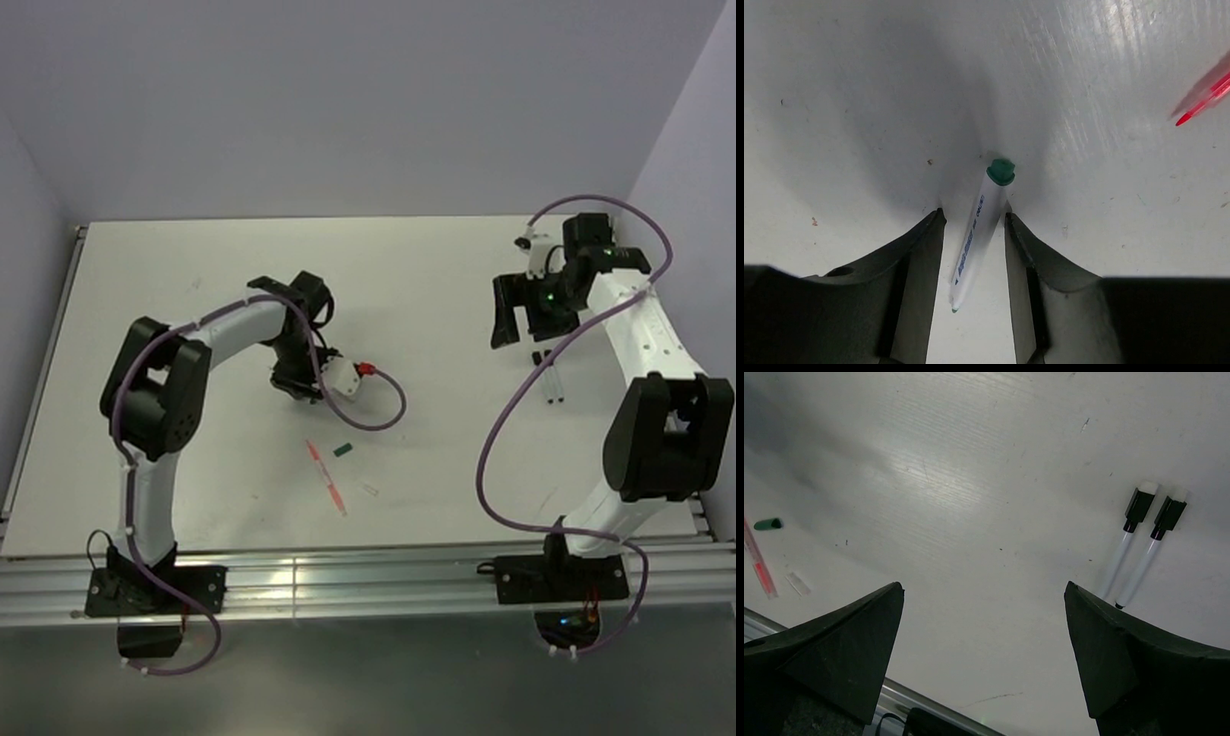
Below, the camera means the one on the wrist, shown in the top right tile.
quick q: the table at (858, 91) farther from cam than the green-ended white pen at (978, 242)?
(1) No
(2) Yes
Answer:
1
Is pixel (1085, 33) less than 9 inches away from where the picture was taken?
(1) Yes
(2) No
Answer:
1
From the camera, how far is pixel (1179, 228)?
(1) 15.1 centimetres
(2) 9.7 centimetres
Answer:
1
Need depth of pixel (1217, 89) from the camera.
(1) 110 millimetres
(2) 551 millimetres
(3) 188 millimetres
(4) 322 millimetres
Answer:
1
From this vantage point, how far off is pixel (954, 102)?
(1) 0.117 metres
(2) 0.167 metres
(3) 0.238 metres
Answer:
1
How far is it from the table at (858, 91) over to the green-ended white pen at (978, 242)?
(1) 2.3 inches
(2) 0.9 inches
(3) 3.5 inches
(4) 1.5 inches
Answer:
3
